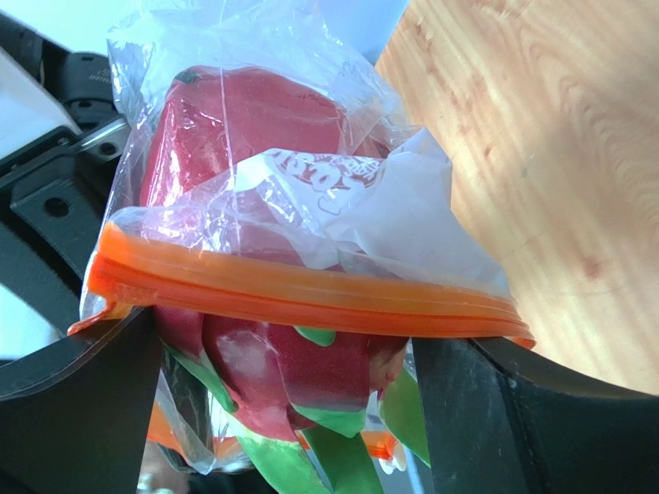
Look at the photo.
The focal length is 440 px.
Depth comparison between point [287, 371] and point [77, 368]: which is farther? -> Point [287, 371].
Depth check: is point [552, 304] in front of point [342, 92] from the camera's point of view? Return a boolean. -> False
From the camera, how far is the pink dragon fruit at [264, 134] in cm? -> Around 11.5 centimeters.
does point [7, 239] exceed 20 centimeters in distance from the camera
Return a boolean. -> False
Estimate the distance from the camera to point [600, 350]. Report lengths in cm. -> Around 30.6 centimeters.
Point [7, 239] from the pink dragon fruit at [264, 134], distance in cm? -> Around 9.7 centimeters.
